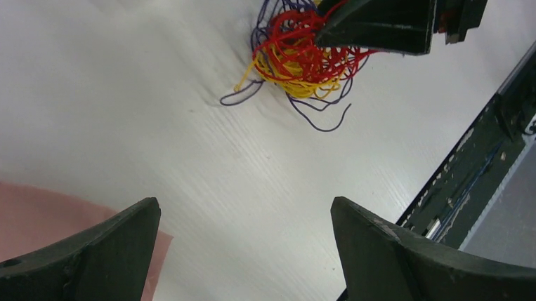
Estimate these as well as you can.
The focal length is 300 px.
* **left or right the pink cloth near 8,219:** left
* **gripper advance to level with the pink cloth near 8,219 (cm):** 2.0
